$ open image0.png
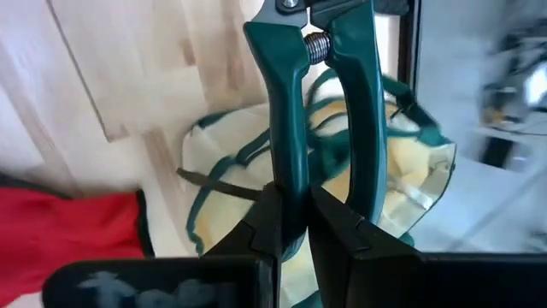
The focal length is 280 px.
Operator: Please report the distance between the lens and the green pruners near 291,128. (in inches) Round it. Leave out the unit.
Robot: 4
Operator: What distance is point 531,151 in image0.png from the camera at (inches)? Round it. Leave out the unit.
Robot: 104
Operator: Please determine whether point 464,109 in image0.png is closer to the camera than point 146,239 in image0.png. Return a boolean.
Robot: False
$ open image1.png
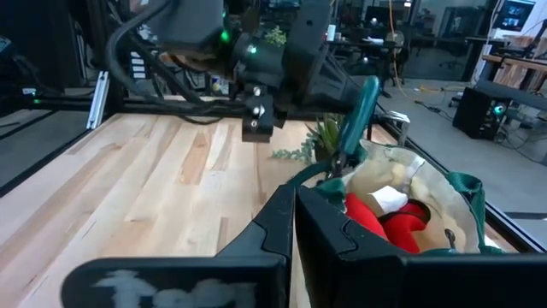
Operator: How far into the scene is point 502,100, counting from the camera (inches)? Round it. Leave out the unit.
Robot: 125
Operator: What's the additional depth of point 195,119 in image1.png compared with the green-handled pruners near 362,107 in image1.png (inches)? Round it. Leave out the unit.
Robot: 18
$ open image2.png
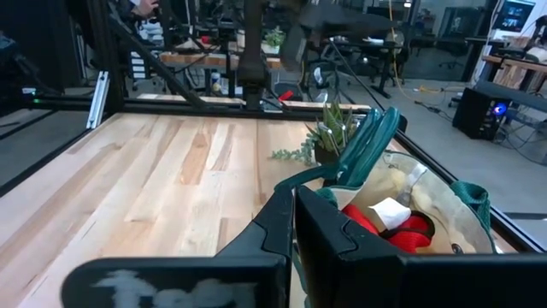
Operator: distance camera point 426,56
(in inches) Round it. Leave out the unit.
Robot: 175
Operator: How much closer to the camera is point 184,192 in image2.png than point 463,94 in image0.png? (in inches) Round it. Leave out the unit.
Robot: 66
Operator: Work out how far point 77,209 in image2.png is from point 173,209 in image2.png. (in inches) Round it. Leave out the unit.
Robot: 5
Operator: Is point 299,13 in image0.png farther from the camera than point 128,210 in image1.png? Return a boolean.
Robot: False
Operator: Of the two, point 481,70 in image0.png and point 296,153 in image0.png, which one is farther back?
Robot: point 481,70 in image0.png
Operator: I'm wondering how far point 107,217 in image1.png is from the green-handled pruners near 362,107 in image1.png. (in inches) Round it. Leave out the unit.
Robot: 14
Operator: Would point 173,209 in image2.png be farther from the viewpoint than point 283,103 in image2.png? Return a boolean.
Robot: False
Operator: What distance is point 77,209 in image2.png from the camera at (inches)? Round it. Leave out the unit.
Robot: 15
